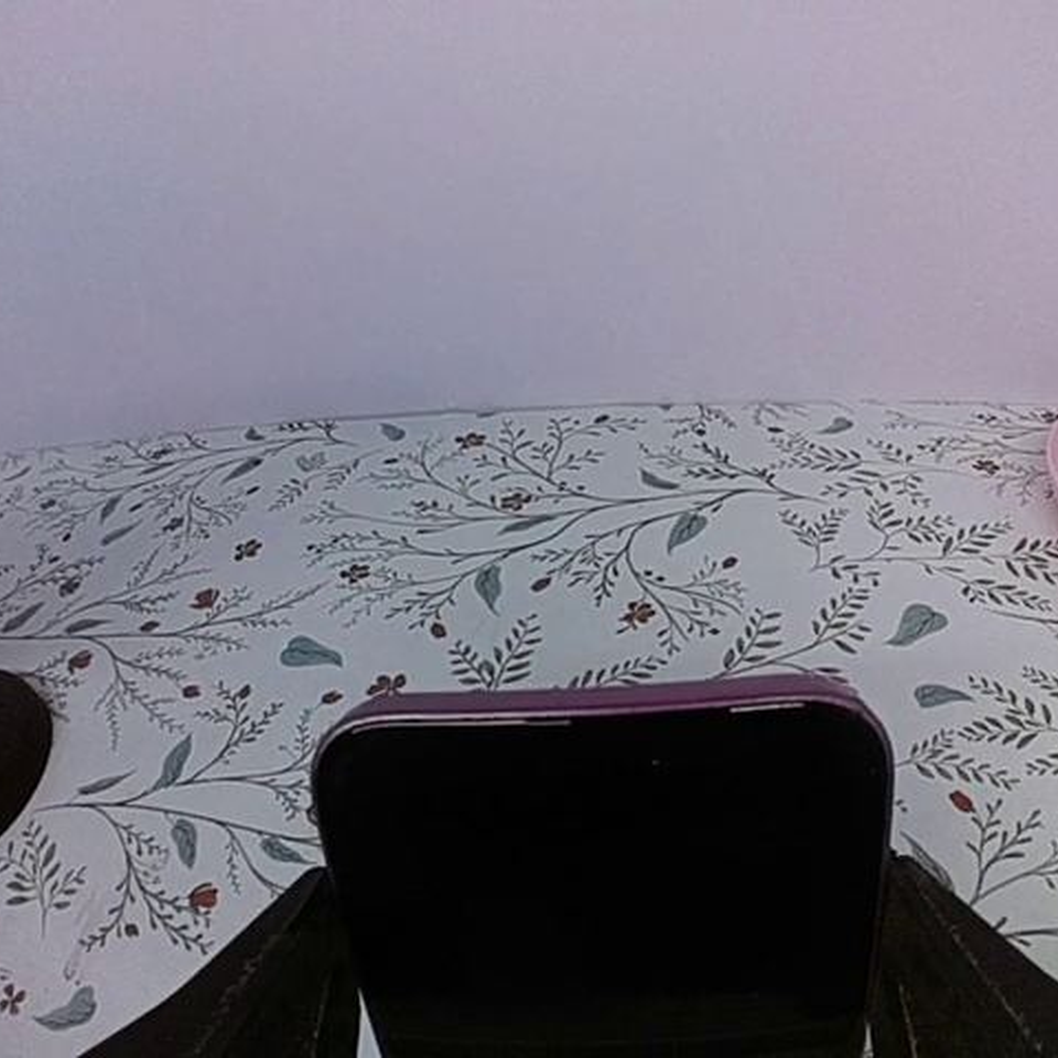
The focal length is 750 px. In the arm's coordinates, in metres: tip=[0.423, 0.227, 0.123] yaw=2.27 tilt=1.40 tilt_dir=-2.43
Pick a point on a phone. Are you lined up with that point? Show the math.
Phone: pixel (578, 871)
Going straight down, the gripper lands at: (611, 909)
Gap right in the image ≈ -0.003 m
Gap up in the image ≈ -0.003 m
Image right, in the arm's axes = (cos(yaw), sin(yaw)) = (cos(2.27), sin(2.27)) = (-0.644, 0.765)
Image up, in the arm's axes = (-sin(yaw), cos(yaw)) = (-0.765, -0.644)
Move = gap right · image right + gap up · image up = -0.003 · (-0.644, 0.765) + (-0.003) · (-0.765, -0.644) = (0.004, 0.000) m
Goal = tip + move = (0.423, 0.227) + (0.004, 0.000) = (0.427, 0.227) m
Distance to move = √(0.004² + 0.000²) = 0.004 m
Lined up (within 0.02 m)? 0.004 < 0.02, so yes
